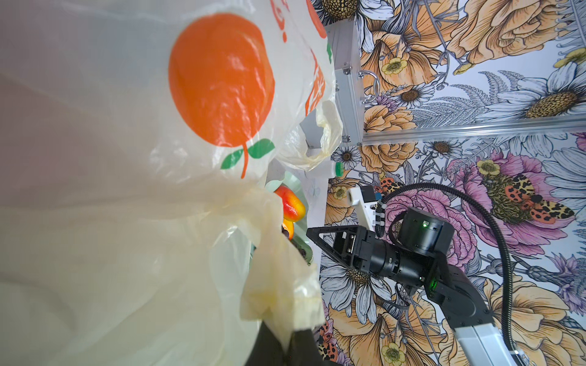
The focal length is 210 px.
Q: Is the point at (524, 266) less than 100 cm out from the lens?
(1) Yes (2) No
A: 1
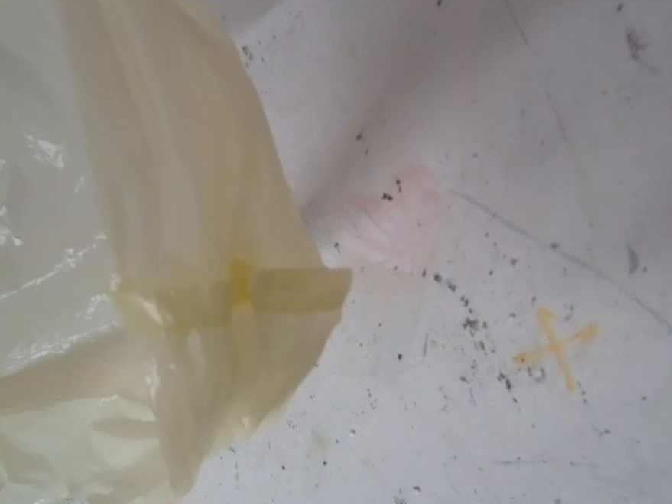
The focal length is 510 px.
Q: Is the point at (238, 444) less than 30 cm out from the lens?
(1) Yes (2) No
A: 1
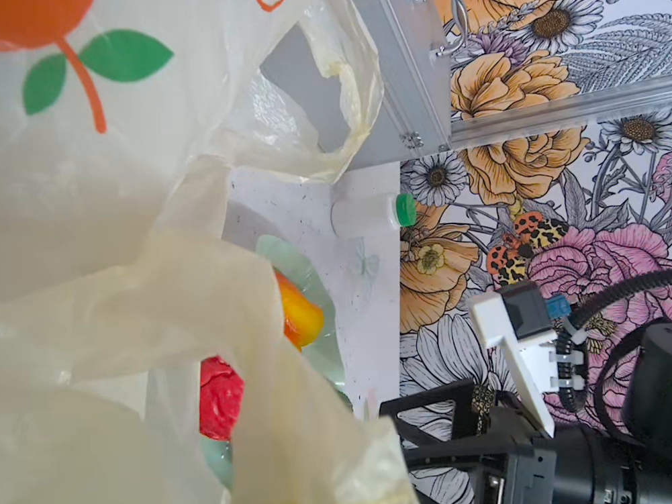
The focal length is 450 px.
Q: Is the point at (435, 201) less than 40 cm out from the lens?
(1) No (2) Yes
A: 1
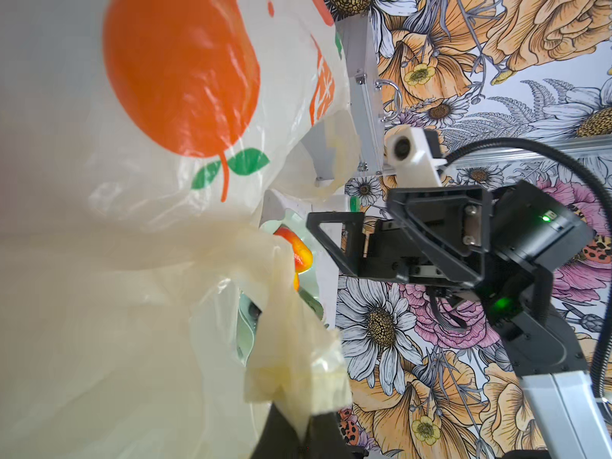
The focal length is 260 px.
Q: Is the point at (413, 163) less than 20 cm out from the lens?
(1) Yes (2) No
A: 2
